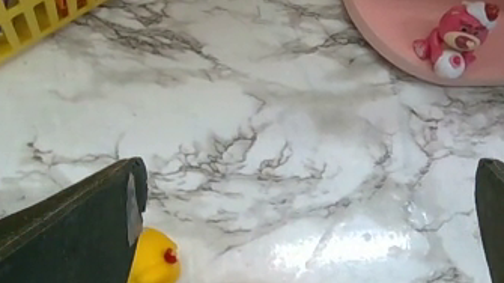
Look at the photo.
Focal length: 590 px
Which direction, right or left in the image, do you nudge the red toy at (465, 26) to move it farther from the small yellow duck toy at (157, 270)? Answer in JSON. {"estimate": "right"}
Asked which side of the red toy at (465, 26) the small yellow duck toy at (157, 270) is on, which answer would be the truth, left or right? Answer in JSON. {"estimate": "left"}
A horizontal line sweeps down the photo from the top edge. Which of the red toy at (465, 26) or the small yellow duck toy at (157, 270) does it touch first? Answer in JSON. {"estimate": "the red toy"}
